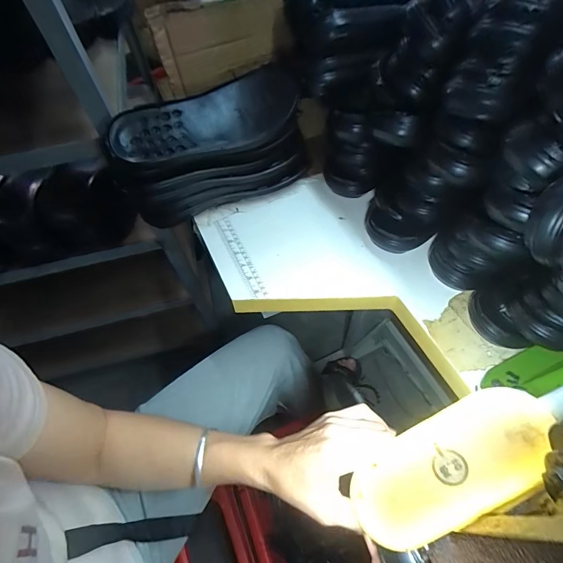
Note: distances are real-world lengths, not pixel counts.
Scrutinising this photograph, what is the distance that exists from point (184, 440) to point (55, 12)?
20.01 inches

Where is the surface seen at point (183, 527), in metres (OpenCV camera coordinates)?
(-0.138, 0.345, 0.501)

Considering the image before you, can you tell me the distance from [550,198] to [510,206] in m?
0.076

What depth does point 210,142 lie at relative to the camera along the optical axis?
20.41 inches

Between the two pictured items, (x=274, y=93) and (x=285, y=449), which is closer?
(x=285, y=449)

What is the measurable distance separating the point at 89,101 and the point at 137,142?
82 mm

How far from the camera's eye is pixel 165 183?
52.2 centimetres

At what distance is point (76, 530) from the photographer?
0.360m

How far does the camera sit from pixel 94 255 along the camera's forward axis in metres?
0.751

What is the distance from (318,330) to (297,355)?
0.580 m

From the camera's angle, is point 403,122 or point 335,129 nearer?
point 403,122

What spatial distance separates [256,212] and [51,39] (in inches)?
13.68

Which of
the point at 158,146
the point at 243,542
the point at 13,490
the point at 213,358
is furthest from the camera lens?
the point at 243,542

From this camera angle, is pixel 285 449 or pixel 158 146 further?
pixel 158 146

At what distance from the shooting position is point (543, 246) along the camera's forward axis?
0.283 m

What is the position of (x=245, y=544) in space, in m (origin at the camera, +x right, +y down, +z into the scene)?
(-0.090, 0.648, 0.879)

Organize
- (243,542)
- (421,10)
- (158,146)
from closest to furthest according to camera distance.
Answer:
(421,10), (158,146), (243,542)

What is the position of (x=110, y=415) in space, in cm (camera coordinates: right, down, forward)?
(-19.2, 15.1, 40.2)

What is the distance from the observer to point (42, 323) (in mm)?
916

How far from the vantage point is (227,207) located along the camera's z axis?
60.2cm

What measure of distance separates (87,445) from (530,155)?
0.501 m

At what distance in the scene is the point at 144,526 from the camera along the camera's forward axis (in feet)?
1.430

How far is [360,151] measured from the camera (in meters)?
0.528
